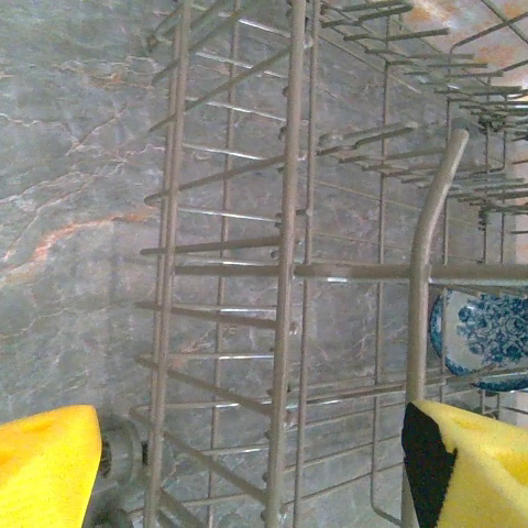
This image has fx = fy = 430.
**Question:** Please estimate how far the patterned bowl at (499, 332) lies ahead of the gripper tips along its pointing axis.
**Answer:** 0.31 m.

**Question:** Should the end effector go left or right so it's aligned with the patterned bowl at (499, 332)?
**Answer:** Right.

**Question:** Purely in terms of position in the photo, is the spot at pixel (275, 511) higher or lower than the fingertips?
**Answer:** Lower.

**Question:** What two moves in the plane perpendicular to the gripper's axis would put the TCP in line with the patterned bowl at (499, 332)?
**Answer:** Right 0.26 m, then down 0.19 m.

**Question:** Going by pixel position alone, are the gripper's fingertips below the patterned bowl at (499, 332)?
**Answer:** Yes.

